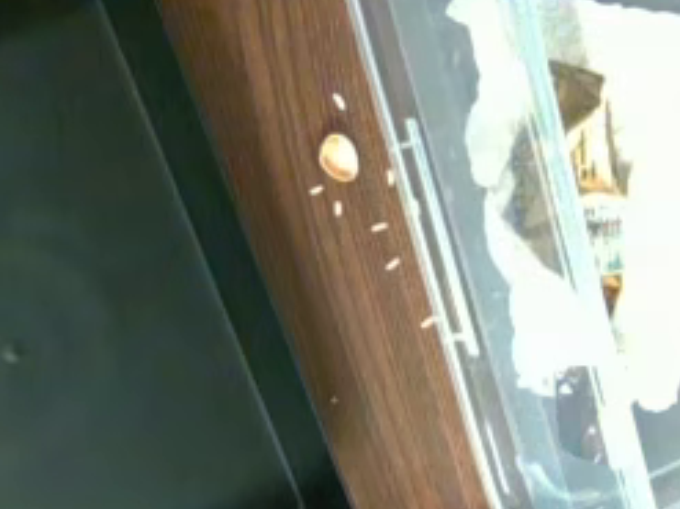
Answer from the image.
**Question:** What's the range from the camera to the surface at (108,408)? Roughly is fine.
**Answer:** approximately 34 centimetres

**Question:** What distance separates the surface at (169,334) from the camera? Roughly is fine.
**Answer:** approximately 35 centimetres

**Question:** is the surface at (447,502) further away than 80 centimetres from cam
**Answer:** no

